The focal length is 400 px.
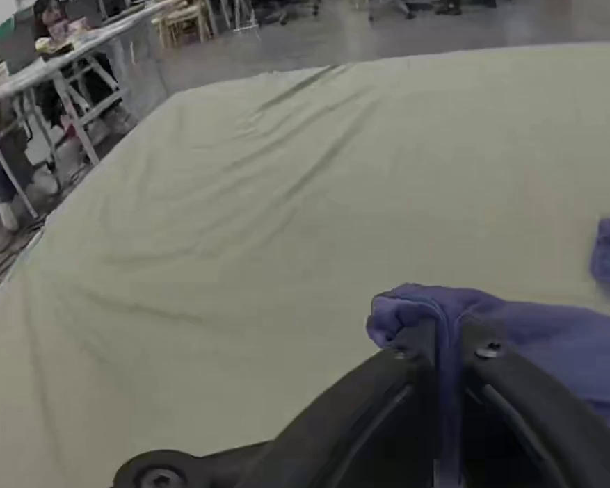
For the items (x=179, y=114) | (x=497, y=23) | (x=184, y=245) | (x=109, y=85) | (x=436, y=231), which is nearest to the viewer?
(x=436, y=231)

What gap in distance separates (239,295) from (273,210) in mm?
173

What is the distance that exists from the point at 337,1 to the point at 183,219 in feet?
15.77

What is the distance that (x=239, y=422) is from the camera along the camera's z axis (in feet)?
1.36

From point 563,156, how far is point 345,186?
366 mm

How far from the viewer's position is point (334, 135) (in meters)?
0.78

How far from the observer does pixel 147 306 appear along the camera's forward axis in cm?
58.1

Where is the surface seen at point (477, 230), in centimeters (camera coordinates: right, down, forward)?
(22.4, -1.3, 48.8)

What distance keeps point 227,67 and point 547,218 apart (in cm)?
344.6

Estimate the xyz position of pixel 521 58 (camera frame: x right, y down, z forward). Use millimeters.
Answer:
(547, -477, 833)

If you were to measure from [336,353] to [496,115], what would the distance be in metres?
0.55

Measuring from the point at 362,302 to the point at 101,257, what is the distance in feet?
1.67

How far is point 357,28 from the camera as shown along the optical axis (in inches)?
129.37

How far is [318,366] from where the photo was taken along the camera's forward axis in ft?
1.42

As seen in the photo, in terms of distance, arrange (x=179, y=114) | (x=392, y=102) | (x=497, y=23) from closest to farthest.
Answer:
(x=392, y=102)
(x=179, y=114)
(x=497, y=23)

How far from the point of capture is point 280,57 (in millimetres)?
3159

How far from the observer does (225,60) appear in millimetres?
3531

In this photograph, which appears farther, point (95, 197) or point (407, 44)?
point (407, 44)

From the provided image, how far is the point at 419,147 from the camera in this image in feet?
2.19

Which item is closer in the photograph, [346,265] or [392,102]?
[346,265]

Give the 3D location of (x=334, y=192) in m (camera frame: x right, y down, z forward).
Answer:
(0.048, -0.084, 0.643)

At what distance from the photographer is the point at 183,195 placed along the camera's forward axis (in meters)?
0.77

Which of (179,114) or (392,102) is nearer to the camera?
(392,102)
